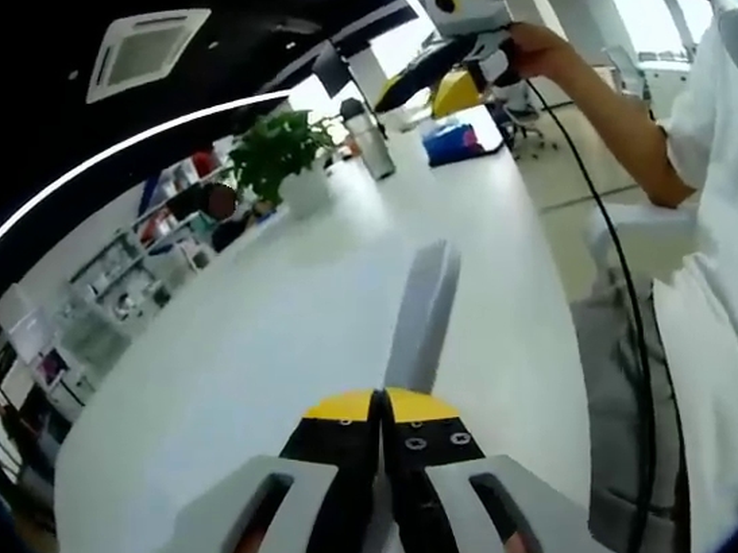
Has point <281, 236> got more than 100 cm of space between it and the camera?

no

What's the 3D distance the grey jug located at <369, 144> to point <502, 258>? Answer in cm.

about 57.8 cm

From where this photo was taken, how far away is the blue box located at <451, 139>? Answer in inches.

about 23.3 in

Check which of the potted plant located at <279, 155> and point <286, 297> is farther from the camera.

the potted plant located at <279, 155>

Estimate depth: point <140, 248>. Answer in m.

about 3.767 m

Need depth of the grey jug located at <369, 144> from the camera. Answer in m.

about 0.690 m

